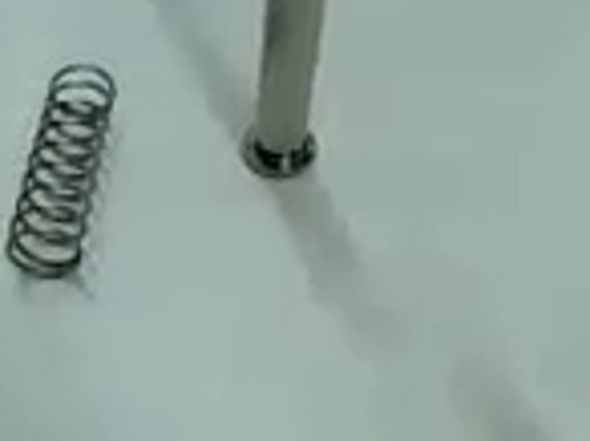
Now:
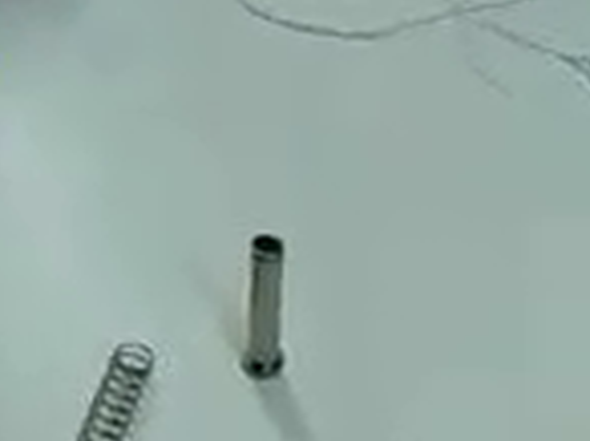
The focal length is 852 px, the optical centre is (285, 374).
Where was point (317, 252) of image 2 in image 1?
out of view
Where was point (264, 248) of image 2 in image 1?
out of view
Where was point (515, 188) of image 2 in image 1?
out of view
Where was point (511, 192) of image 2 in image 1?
out of view
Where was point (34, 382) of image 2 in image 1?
out of view
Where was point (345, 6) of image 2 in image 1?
out of view
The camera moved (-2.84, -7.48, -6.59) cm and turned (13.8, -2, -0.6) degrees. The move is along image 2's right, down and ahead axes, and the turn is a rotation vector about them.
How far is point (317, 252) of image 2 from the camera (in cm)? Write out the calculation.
Same point in image 1: out of view, so can't triangulate
Depth by eye ≈ 38.2 cm
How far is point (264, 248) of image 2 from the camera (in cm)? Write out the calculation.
Same point in image 1: out of view, so can't triangulate
Depth by eye ≈ 29.1 cm
